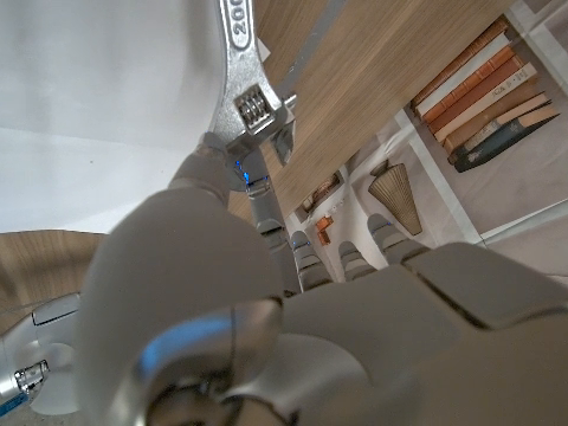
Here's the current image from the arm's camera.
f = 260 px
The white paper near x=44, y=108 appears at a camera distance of 18.6 centimetres.
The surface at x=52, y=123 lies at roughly 19.7 centimetres from the camera.
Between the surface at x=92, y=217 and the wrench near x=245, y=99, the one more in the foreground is the wrench near x=245, y=99.
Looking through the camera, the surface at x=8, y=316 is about 43.2 centimetres away.
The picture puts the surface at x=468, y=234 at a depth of 42.3 centimetres.
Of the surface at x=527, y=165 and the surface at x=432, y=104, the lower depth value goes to the surface at x=527, y=165.
